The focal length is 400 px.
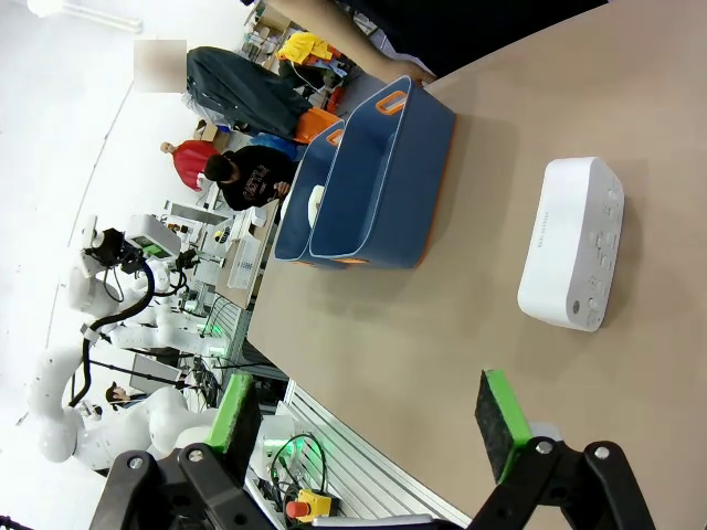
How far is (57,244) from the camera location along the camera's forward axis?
12.013 ft

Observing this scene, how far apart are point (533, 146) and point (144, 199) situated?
4.835 meters

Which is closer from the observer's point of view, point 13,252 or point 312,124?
point 312,124

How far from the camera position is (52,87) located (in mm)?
3361

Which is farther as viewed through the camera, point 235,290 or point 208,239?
point 208,239

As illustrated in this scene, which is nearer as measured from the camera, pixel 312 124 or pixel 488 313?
pixel 488 313

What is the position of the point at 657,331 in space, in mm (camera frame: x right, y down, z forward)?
(234, 46, 243)

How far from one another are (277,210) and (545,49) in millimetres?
2134

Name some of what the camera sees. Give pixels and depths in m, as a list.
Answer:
- table [442,366]: 0.449 m

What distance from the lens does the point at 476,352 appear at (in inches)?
16.15

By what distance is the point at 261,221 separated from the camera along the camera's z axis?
7.821 ft

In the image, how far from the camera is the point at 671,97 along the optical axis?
0.260m

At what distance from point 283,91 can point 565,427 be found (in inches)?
83.98

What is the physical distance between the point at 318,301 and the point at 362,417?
1.007 feet

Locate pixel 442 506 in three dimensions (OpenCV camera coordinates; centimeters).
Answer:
(13.4, 35.8, 53.1)

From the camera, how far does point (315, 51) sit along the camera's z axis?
10.900ft

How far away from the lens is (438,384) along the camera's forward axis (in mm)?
444

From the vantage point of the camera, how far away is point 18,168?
3262mm
